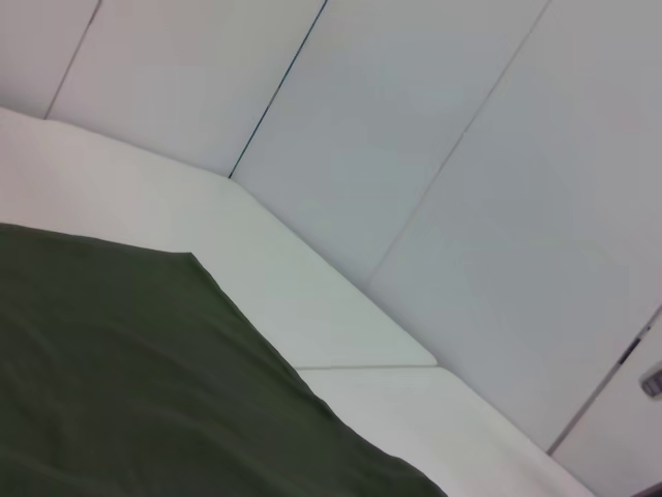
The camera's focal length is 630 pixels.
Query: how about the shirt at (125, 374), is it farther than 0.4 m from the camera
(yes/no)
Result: Yes
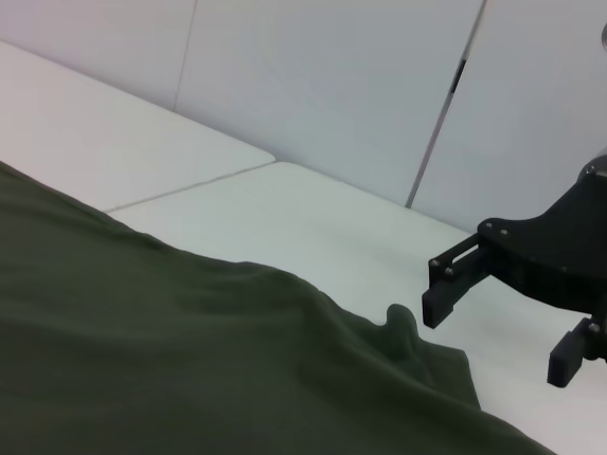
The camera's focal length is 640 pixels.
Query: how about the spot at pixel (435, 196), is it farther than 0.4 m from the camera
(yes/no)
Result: Yes
